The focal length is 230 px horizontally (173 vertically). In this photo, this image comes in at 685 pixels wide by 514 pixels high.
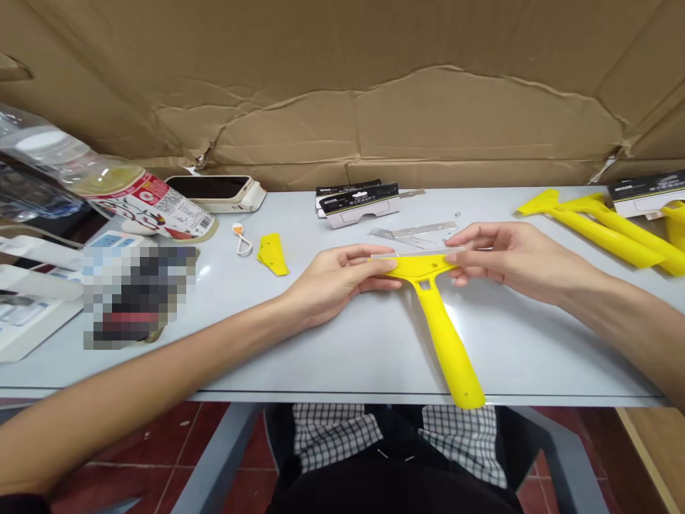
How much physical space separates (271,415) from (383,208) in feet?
1.785

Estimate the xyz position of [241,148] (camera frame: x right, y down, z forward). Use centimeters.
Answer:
(-15.3, -22.8, 39.2)

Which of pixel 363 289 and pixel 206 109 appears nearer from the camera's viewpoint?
pixel 363 289

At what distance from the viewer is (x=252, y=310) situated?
0.733 feet

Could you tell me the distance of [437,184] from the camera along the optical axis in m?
0.379

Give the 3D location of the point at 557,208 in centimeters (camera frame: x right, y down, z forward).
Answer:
(31.7, -9.7, 28.7)

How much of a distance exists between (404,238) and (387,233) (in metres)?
0.028

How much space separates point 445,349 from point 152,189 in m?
0.402

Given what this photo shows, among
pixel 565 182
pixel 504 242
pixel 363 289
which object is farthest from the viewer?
pixel 565 182

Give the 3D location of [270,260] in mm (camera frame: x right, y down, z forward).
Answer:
(-96, 5, 344)

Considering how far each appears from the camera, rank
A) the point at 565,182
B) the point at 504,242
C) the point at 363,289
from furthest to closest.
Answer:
1. the point at 565,182
2. the point at 363,289
3. the point at 504,242

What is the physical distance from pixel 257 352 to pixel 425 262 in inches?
8.07

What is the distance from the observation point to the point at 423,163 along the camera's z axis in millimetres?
351

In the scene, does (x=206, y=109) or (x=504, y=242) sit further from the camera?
(x=206, y=109)

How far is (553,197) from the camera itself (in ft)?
0.986

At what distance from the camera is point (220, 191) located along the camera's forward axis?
1.579 ft

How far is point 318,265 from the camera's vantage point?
24.2 centimetres

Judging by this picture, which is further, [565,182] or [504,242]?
[565,182]

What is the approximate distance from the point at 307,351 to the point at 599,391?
0.948 ft

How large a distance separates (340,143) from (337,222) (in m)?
0.164

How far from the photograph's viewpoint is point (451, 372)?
194 millimetres

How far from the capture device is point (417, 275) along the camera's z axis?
8.97 inches

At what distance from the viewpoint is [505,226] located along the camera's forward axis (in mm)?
195
